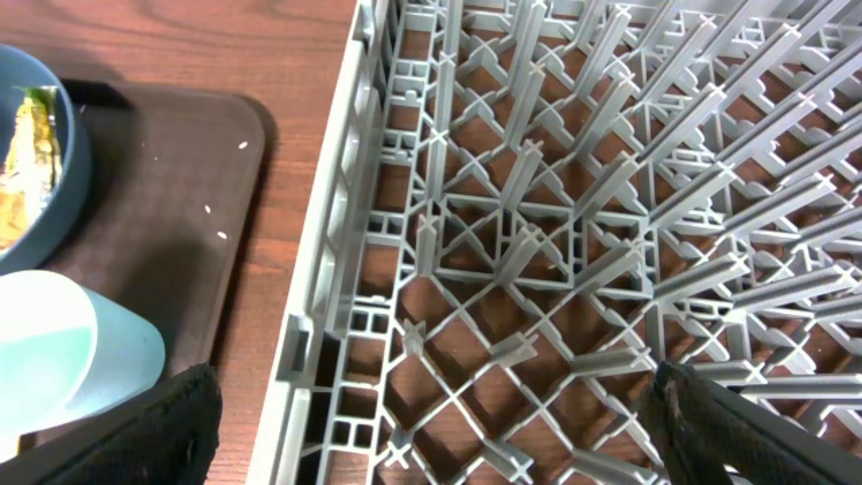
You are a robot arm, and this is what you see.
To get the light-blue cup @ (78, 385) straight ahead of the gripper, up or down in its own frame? down
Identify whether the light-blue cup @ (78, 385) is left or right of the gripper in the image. left
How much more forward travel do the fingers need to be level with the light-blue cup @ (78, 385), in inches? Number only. 3.1
